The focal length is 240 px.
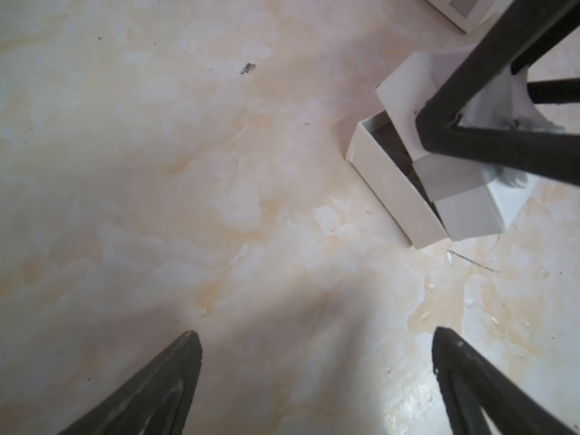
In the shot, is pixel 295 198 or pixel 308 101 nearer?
pixel 295 198

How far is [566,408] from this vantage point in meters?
0.119

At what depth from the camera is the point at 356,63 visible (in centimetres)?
18.3

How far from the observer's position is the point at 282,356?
0.122 metres

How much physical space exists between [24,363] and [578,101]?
0.273m

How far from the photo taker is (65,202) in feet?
0.455

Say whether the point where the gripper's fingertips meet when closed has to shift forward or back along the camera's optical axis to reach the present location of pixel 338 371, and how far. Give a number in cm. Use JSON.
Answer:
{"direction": "forward", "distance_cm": 2.4}

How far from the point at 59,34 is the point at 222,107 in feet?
0.378

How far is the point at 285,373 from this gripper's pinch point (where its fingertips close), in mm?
35

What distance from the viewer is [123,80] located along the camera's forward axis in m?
0.164

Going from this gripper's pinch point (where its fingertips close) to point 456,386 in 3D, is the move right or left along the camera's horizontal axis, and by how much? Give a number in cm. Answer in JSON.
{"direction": "right", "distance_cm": 4.7}

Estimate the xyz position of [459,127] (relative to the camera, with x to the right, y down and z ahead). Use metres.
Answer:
(0.062, -0.031, 0.082)

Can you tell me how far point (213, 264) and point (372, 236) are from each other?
90 millimetres

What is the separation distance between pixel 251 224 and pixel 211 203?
0.082 ft

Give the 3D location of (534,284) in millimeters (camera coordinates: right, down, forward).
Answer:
(153, 39, 138)

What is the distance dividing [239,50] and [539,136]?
0.599 feet

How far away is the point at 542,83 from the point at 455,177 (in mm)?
78

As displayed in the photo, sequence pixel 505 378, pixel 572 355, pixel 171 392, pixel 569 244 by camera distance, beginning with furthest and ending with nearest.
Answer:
pixel 569 244, pixel 572 355, pixel 171 392, pixel 505 378

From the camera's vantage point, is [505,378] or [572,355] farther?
[572,355]

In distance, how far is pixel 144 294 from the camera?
12.7 cm

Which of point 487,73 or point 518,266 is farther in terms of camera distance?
point 518,266

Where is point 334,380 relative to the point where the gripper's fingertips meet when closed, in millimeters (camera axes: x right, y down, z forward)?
(12, 27, 23)

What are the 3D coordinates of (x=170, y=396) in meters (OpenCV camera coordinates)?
(-0.038, 0.055, 0.087)

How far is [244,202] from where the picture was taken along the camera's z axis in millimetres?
144

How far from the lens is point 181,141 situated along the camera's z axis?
0.153 meters

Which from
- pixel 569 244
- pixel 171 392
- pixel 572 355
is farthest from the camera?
pixel 569 244

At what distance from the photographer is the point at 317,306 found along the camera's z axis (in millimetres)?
129
